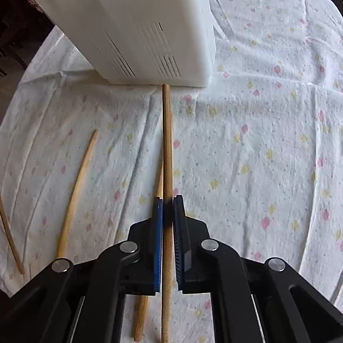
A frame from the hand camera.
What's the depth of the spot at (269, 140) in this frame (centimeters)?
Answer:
It's 19.2 centimeters away.
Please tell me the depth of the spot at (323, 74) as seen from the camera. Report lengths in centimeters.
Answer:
18.9 centimeters or so.
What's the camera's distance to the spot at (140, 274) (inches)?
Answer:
Its depth is about 2.9 inches.
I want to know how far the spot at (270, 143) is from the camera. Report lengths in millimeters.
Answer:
191 millimeters.
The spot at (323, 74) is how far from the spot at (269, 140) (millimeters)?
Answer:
They're about 119 millimeters apart.
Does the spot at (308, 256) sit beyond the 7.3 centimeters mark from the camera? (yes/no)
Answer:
Yes
